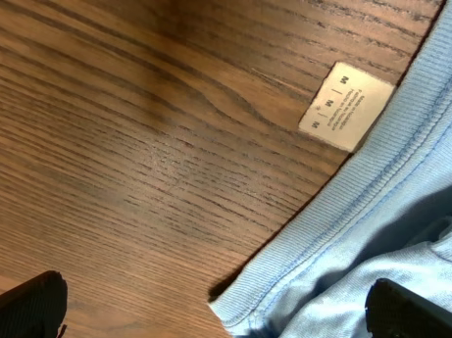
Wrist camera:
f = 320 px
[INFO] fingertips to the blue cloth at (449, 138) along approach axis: 3.6 cm.
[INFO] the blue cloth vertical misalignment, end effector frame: Up: 3.5 cm.
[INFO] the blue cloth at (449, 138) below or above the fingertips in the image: Above.
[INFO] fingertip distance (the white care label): 7.8 cm.
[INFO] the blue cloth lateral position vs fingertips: Right: 8.3 cm.
